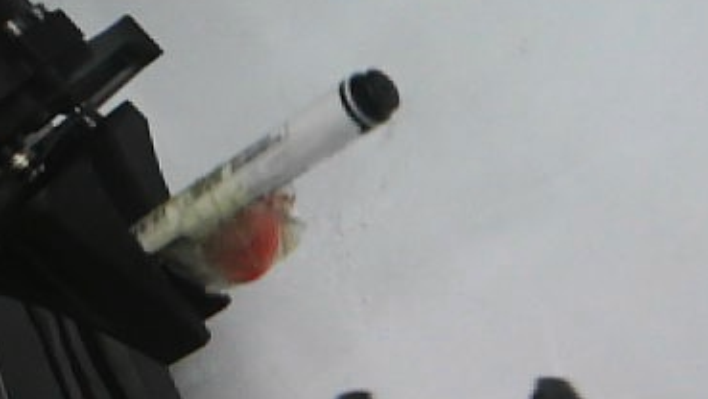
What depth would a depth sensor at the camera report for the marker seen at column 363, row 102 (centimetres)? Number only. Answer: 25.1
From this photo, how wide is the marker seen at column 363, row 102 (centimetres)? Number only. Answer: 1.4
